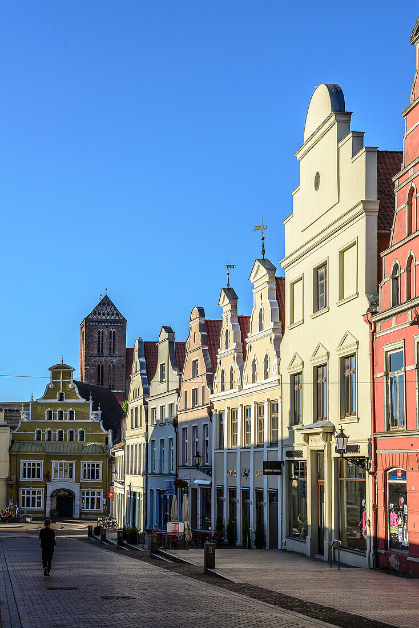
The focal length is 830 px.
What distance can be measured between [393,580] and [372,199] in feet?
35.3

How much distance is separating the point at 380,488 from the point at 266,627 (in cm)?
968

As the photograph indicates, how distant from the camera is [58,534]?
54.7 meters

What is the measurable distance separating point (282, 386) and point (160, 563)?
8.81 m

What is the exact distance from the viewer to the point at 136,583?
1936cm

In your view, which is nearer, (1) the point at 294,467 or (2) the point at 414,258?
(2) the point at 414,258

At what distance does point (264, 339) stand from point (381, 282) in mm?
11879

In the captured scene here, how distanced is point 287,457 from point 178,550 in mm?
5194

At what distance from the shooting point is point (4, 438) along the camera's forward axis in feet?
245

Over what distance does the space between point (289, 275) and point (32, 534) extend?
104 feet

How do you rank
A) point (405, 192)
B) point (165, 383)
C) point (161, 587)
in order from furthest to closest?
point (165, 383) > point (405, 192) > point (161, 587)

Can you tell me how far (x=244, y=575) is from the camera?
2058 cm

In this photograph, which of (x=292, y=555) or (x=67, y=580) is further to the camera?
(x=292, y=555)

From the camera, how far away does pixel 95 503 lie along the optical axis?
75.1m

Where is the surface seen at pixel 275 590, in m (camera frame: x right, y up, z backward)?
(1.44, -6.02, -18.00)

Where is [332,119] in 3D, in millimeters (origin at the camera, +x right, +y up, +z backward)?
(4032, 6390, -27062)

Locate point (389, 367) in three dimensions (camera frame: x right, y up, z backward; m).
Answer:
(4.83, -1.43, -22.12)

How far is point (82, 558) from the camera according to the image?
2752 cm

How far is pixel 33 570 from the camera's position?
23109 millimetres

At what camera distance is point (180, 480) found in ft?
138

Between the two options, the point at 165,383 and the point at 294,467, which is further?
the point at 165,383

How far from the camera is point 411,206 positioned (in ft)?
72.1

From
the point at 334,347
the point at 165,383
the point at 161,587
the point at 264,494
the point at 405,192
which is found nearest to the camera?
the point at 161,587
